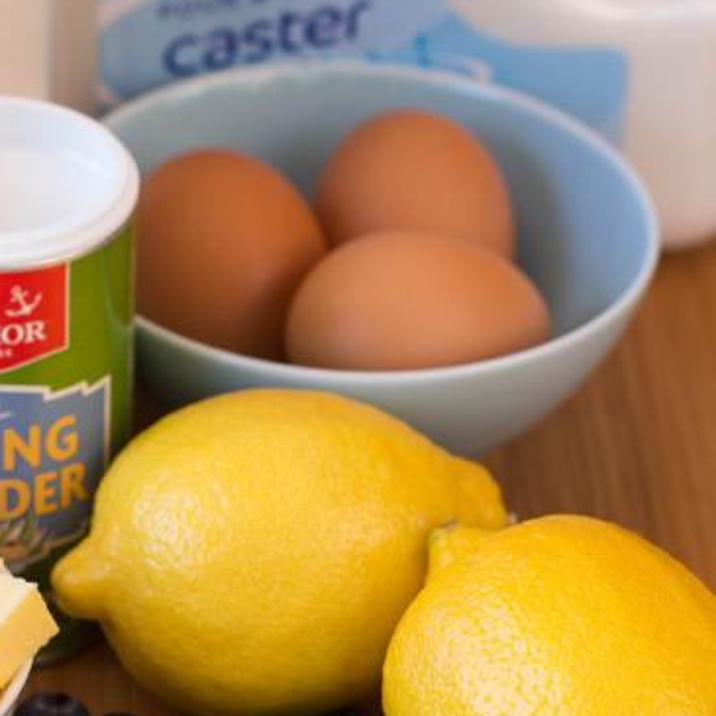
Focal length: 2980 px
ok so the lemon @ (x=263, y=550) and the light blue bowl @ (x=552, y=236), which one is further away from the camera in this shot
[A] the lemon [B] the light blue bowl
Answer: [B]
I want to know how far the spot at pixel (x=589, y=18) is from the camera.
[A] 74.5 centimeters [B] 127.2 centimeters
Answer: [A]
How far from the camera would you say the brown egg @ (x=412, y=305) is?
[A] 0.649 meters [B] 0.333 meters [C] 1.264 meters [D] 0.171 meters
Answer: [A]
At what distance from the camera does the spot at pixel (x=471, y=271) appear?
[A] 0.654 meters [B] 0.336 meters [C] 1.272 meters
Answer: [A]
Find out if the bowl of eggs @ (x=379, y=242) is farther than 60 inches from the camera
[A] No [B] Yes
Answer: [A]
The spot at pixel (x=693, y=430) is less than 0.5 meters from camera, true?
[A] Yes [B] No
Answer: [B]
